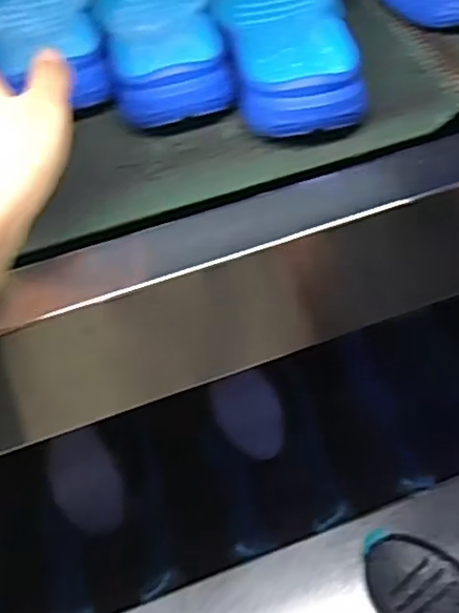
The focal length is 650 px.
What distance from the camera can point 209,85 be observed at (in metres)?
0.405

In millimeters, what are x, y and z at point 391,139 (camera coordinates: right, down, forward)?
(100, -103, 384)

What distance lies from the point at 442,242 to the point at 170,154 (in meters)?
0.382

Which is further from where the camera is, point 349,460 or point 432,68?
point 349,460

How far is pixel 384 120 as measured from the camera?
39.5 centimetres

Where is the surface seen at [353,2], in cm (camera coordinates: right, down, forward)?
(9.6, -23.5, 48.0)

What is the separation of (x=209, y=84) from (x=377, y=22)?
6.10 inches

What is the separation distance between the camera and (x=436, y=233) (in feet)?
2.245

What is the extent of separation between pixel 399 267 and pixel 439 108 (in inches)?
13.25

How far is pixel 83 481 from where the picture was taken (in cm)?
76.8

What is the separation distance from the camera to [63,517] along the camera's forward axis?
774 millimetres

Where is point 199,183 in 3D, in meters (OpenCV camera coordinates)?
(-0.017, -0.076, 0.401)

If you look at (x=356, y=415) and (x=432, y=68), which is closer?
(x=432, y=68)

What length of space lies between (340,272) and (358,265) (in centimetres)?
2.4

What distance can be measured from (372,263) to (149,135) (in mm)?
383

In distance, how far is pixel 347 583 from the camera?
2.041 ft

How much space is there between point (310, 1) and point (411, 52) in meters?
0.085

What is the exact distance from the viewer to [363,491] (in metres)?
0.761

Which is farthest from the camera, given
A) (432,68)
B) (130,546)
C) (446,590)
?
(130,546)

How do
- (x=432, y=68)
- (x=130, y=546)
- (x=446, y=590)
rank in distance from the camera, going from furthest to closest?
(x=130, y=546) → (x=446, y=590) → (x=432, y=68)

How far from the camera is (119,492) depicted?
761 millimetres

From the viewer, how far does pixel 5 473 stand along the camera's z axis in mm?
775
